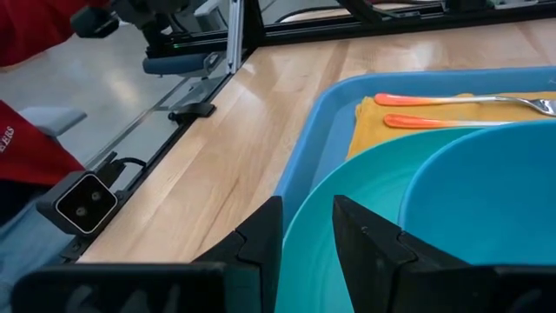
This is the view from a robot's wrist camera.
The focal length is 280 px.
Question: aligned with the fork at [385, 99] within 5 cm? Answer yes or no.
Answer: No

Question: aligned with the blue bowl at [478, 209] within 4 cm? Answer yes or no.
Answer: No

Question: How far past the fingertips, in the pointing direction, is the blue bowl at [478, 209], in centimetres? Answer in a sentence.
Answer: The blue bowl at [478, 209] lies ahead of the gripper tips, along the gripper axis, by 3.0 cm.

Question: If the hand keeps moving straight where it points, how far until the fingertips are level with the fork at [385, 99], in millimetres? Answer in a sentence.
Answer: Ignoring sideways offset, the fork at [385, 99] is ahead of the fingertips along the approach axis by 214 mm.

